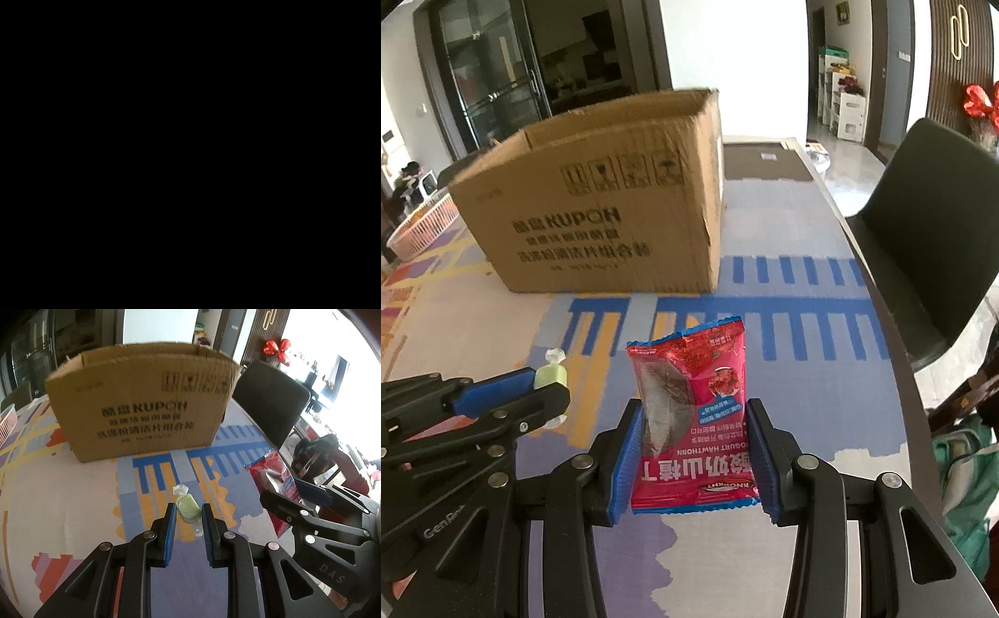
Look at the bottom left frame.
**Question:** I'd like the distance from the camera to the open cardboard box near (143,404). Answer in cm. No need to be exact. Answer in JSON.
**Answer:** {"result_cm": 15}

**Question:** I need to know: is the point at (313,444) nearer the camera than the green wrapped candy near (188,508) is? Answer in JSON.
**Answer:** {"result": false}

**Question:** Looking at this photo, what's the depth of the point at (104,520)? Answer in cm. No need to be exact. Answer in JSON.
**Answer:** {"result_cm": 16}

**Question:** So how far away from us is the point at (298,463) in this picture? Answer in cm. No need to be exact. Answer in JSON.
**Answer:** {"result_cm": 39}

**Question:** whats closer to the camera the point at (240,492) or the point at (209,393)
Answer in JSON.
**Answer:** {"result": "point at (209,393)"}

